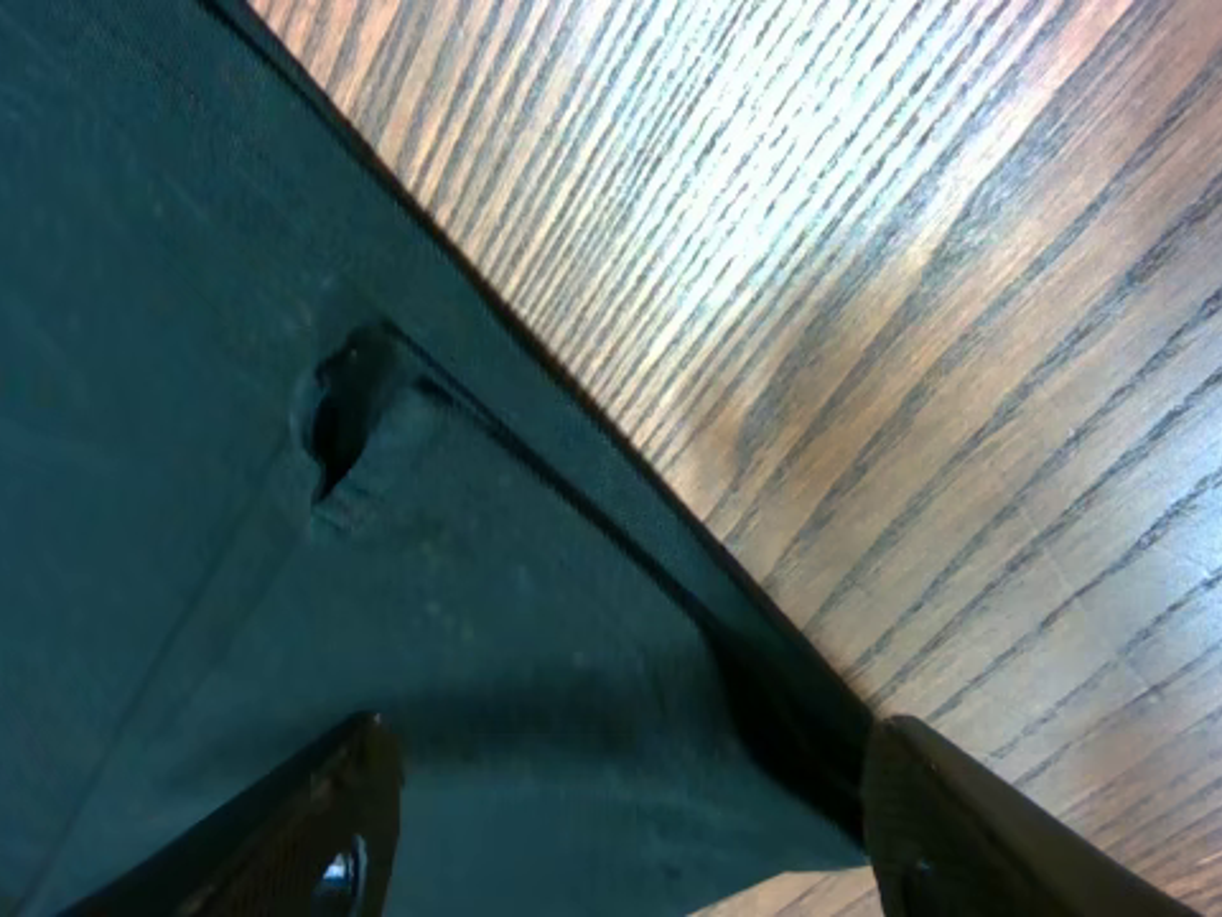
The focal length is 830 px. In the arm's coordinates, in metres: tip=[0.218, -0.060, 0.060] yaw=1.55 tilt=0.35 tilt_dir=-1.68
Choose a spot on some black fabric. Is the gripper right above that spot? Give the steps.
Black fabric: pixel (123, 238)
Going straight down, the gripper lands at: (756, 505)
Offset right in the image ≈ -0.152 m
Offset up in the image ≈ 0.042 m
Image right, in the arm's axes = (cos(yaw), sin(yaw)) = (cos(1.55), sin(1.55)) = (0.021, 1.000)
Image up, in the arm's axes = (-sin(yaw), cos(yaw)) = (-1.000, 0.021)
Move = offset right × image right + offset up × image up = -0.152 × (0.021, 1.000) + 0.042 × (-1.000, 0.021) = (-0.045, -0.151) m
Target = tip + move = (0.218, -0.060) + (-0.045, -0.151) = (0.173, -0.211) m
Length of the move = √((-0.045)² + (-0.151)²) = 0.158 m
Lined up (within 0.02 m)? 0.158 ≥ 0.02, so no
